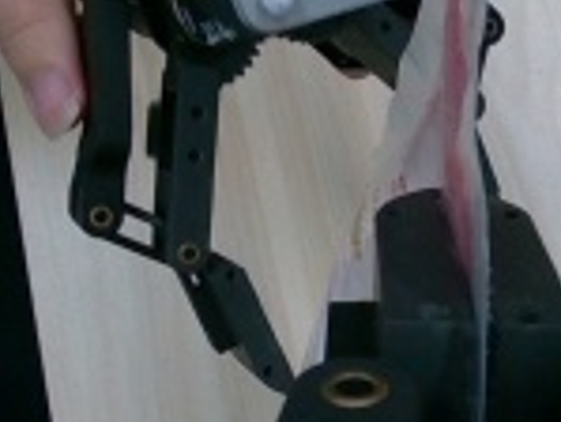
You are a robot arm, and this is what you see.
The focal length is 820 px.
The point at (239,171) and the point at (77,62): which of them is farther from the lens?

The point at (239,171)

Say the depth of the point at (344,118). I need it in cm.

38 centimetres

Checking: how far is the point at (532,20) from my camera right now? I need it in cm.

39 centimetres

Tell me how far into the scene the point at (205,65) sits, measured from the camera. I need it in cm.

19 centimetres

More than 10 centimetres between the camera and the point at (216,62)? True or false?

True

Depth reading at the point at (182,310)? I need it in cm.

37 centimetres

